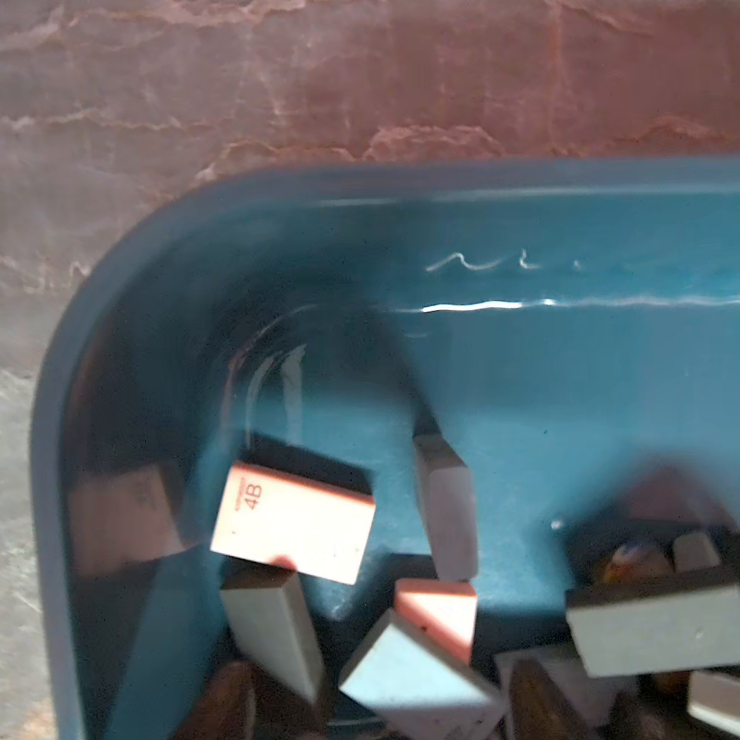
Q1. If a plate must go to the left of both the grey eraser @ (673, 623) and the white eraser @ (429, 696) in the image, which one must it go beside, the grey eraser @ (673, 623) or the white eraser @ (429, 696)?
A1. the white eraser

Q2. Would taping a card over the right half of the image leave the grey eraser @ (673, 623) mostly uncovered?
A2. no

